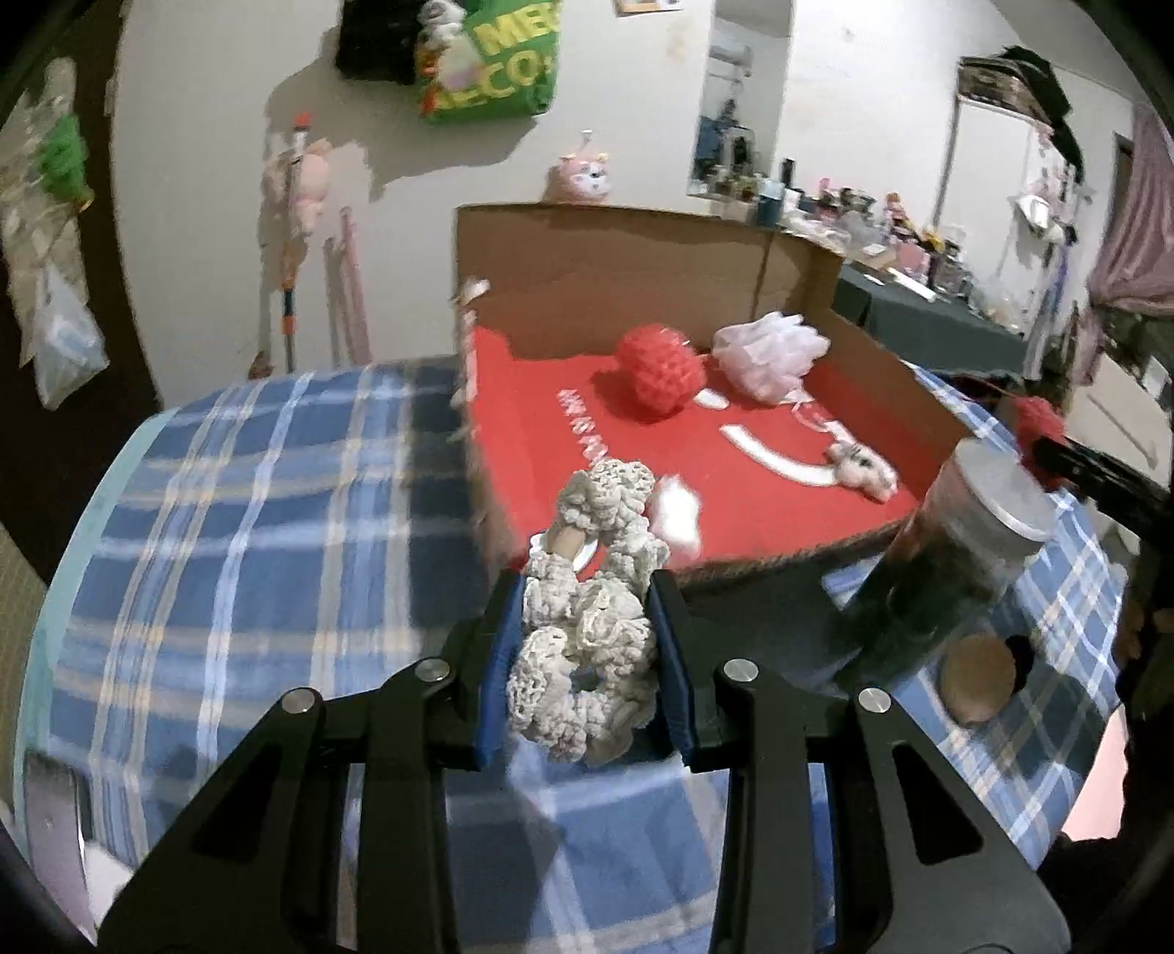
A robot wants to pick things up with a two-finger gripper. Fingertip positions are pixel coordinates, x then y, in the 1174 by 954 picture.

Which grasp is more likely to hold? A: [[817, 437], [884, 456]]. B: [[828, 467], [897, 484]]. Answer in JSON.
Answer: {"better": "B", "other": "slips"}

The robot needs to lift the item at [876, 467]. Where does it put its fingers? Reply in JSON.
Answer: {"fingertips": [[817, 443], [903, 499]]}

